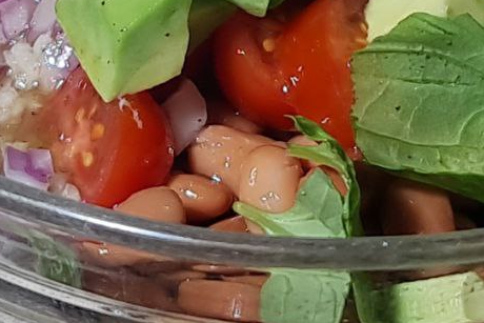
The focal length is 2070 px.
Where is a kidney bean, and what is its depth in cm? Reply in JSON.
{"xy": [219, 300], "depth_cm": 25.8}
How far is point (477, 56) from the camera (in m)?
0.285
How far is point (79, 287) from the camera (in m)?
0.267
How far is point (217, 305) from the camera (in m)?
0.259
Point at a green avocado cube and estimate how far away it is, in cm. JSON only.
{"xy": [130, 14], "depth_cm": 28.0}
